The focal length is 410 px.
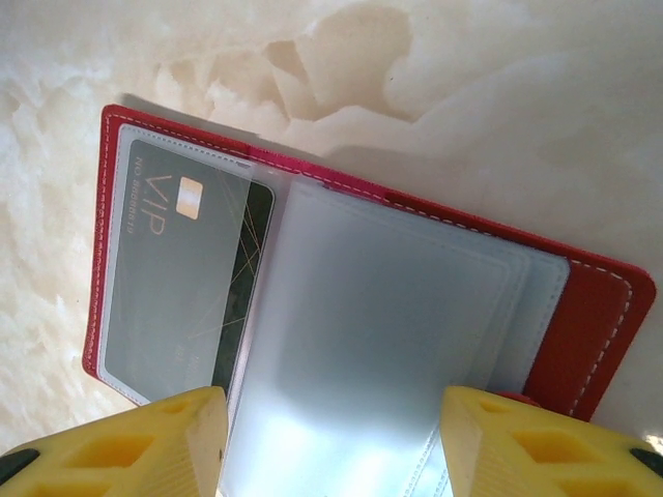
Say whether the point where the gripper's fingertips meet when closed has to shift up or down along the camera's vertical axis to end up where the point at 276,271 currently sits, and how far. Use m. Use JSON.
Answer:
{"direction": "up", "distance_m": 0.030}

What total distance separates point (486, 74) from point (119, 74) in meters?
0.12

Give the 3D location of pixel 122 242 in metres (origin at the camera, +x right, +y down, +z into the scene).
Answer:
(-0.070, -0.003, 0.137)

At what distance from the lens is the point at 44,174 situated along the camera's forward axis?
16.5 cm

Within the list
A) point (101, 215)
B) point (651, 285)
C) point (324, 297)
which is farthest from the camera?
point (101, 215)

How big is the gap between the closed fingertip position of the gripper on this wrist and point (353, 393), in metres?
0.01

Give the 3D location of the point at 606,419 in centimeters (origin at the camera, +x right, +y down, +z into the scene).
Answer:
(6.1, 3.7, 8.9)

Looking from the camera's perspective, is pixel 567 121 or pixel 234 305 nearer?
pixel 567 121

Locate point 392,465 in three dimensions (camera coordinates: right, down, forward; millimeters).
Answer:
(16, 56, 106)

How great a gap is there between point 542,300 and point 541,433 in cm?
2.8

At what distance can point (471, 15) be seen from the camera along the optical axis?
0.09m

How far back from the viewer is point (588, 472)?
5.8cm

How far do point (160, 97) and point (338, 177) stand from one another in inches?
2.73

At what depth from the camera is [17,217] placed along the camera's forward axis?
17.9 cm

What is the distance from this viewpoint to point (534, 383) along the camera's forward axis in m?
0.09

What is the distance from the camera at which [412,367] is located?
98 millimetres

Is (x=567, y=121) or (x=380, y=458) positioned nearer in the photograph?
(x=567, y=121)

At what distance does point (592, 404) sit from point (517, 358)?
19mm

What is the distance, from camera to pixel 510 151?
0.09m

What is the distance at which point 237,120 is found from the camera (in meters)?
0.12

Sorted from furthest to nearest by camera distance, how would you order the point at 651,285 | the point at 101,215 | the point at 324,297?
1. the point at 101,215
2. the point at 324,297
3. the point at 651,285

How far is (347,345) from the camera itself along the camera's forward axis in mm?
104

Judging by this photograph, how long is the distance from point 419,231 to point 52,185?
0.502ft

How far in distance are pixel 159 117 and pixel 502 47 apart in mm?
102

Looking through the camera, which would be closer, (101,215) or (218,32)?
(218,32)

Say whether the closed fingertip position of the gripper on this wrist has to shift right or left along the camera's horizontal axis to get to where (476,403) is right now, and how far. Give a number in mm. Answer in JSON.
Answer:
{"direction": "right", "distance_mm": 28}

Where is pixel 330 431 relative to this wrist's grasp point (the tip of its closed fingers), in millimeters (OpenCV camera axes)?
(-1, 14, 18)
